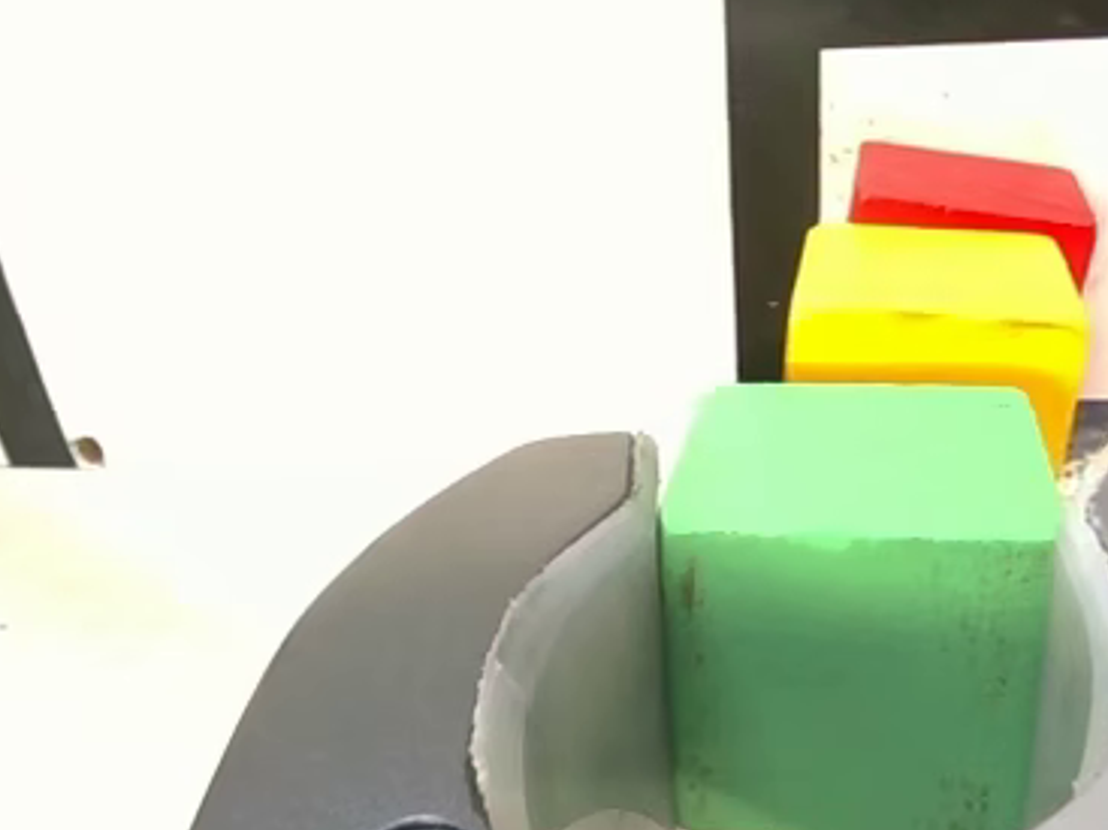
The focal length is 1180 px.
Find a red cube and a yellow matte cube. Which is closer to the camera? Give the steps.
Red cube: pixel (904, 185), depth: about 19.9 cm
Yellow matte cube: pixel (898, 306), depth: about 16.2 cm
Depths: 16.2 < 19.9
Answer: yellow matte cube
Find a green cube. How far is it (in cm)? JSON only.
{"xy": [843, 737], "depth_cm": 10.9}
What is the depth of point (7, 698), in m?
0.349
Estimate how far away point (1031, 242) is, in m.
0.184
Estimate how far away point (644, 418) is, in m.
0.265
